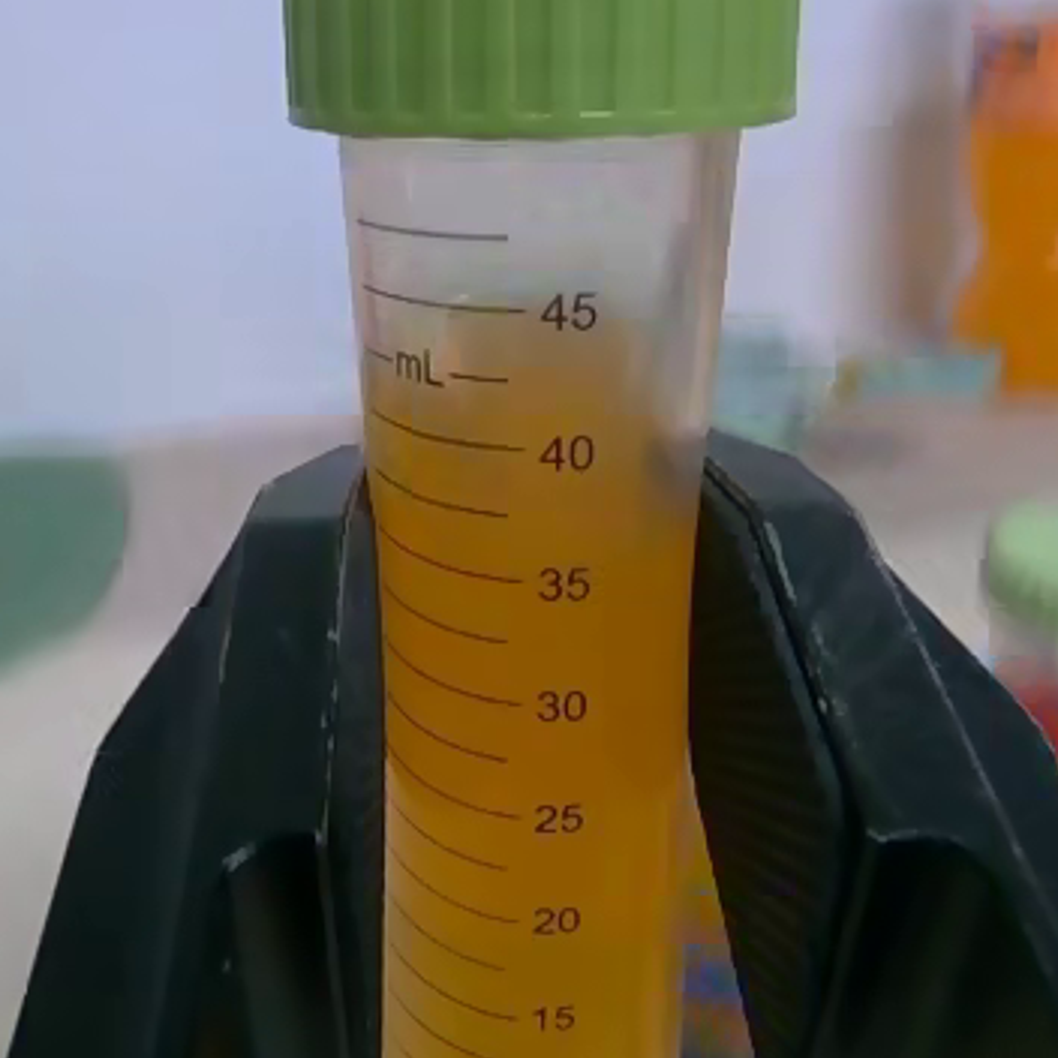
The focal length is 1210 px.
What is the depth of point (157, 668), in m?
0.071
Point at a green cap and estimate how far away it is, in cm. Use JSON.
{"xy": [536, 28], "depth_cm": 6.9}
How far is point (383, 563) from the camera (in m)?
0.090
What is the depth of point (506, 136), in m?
0.072
